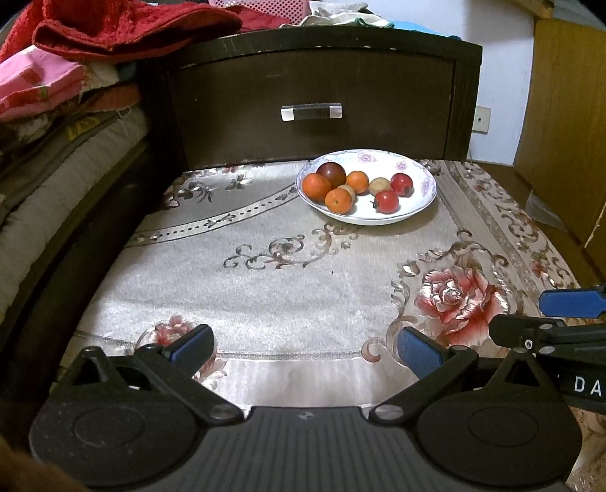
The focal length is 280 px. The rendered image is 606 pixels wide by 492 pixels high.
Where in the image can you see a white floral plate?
(416, 206)

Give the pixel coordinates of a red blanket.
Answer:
(113,27)

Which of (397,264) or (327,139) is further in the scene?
(327,139)

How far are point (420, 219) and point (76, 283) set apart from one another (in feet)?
1.376

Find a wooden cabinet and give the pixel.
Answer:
(568, 132)

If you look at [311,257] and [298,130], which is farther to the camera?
[298,130]

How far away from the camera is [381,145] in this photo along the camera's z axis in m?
0.415

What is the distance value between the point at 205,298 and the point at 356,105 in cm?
33.9

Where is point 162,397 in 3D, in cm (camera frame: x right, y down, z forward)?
(-3.7, 3.5, 6.0)

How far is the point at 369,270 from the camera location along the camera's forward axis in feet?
0.898

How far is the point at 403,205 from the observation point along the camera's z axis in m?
0.333

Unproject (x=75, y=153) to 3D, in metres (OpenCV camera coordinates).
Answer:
(-0.285, -0.136, 0.244)

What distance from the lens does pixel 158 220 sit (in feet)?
1.195

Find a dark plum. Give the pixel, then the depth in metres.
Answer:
(331, 173), 0.343 metres

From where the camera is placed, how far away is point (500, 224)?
0.987 ft

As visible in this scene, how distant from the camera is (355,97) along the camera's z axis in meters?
0.362

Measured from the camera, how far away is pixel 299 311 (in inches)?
9.66

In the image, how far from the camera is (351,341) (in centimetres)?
21.9

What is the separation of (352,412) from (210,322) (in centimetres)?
20.5

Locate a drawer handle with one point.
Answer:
[311,112]

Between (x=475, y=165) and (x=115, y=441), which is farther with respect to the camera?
(x=475, y=165)

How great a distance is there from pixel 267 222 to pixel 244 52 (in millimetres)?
253
